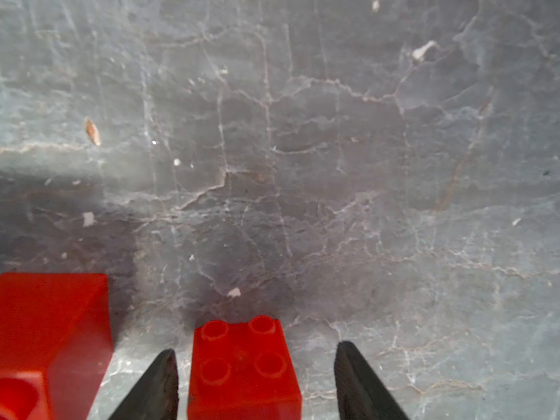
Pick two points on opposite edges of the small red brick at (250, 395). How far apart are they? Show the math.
Real size ≈ 3.1 cm
Edge pixels: (188, 395), (301, 395)
Apparent size = 301 - 188 = 113 px
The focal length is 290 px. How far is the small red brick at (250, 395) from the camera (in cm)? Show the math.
Distance = focal length * real size / apparent size = 290 * 3.1 / 113 = 8.0 cm
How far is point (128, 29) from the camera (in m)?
0.078
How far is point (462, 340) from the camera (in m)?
0.126
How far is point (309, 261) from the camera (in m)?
0.106
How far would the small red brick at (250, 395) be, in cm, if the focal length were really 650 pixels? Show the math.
Distance = focal length * real size / apparent size = 650 * 3.1 / 113 = 17.8 cm
